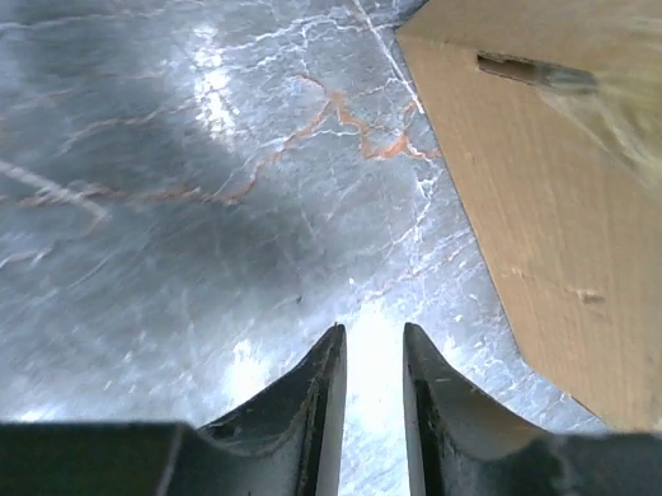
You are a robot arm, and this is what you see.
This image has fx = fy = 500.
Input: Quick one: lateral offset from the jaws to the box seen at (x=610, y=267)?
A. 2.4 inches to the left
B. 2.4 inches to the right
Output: B.
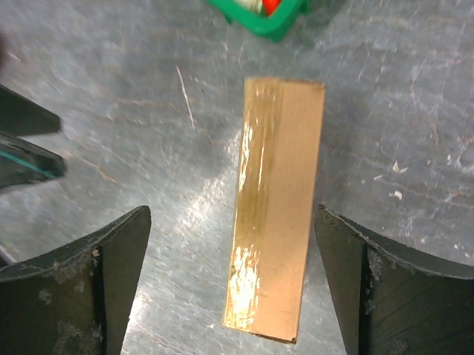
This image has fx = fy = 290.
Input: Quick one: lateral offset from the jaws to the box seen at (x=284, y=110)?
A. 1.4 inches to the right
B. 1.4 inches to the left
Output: A.
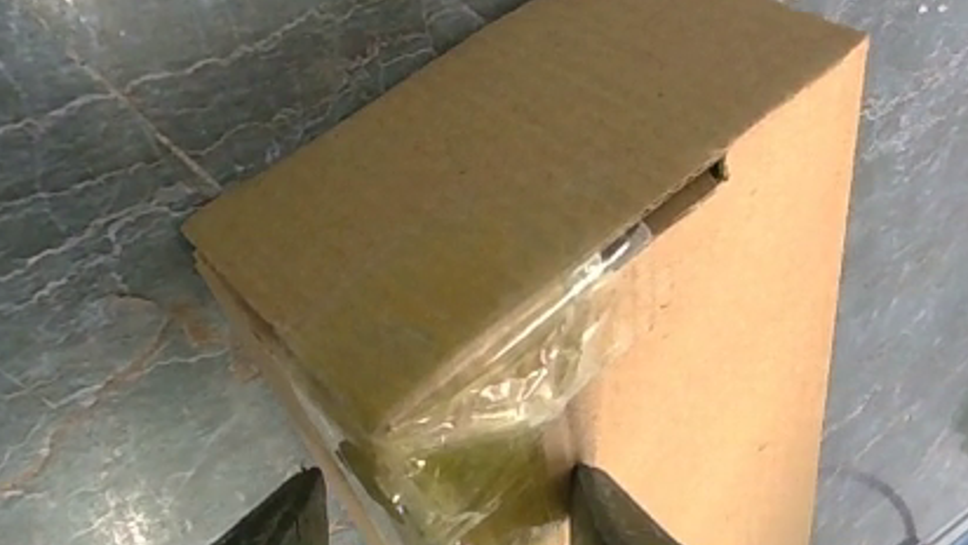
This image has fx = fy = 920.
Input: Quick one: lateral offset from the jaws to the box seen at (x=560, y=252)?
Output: 0.6 inches to the right
